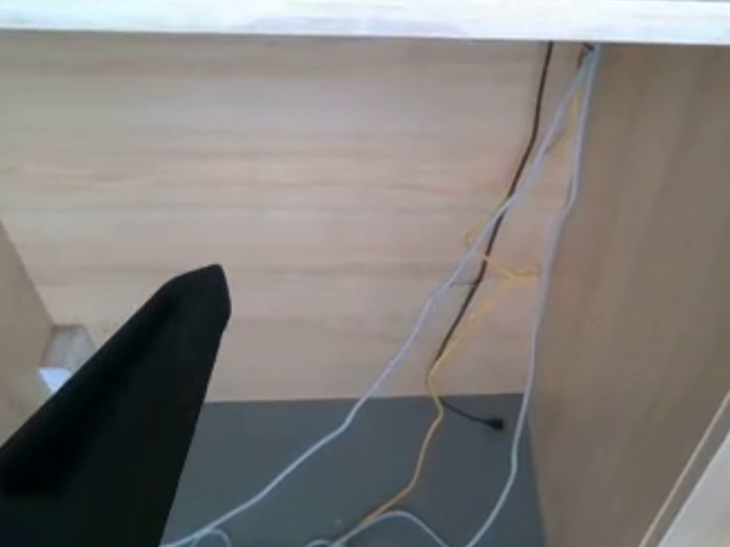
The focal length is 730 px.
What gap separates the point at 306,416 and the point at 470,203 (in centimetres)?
49.4

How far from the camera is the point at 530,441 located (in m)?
1.162

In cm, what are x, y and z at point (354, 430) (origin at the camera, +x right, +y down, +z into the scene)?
(-1.3, 26.3, 121.3)

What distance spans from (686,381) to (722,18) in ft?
1.150

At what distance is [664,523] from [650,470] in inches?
1.98

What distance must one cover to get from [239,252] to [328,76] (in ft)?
0.999

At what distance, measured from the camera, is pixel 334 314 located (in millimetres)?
1123

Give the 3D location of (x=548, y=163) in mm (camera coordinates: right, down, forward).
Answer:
(228, -134, 895)

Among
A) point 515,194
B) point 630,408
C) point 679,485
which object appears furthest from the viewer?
point 515,194

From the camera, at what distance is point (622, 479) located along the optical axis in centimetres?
72.4

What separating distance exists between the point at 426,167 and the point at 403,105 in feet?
0.298

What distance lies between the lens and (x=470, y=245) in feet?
3.316

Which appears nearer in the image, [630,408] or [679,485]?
[679,485]

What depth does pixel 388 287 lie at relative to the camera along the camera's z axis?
1.078 meters

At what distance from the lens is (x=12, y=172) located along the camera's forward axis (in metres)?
0.968

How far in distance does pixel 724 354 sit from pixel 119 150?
2.409ft

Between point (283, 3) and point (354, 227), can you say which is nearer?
point (283, 3)

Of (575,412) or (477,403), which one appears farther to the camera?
(477,403)

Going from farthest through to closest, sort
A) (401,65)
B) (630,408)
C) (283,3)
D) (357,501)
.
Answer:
1. (357,501)
2. (401,65)
3. (630,408)
4. (283,3)

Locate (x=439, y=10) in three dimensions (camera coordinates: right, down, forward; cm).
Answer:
(3.1, -10.7, 30.5)

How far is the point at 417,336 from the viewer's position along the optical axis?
45.21 inches

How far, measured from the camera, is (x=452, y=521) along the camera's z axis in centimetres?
110.3

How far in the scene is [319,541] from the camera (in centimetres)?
109.8
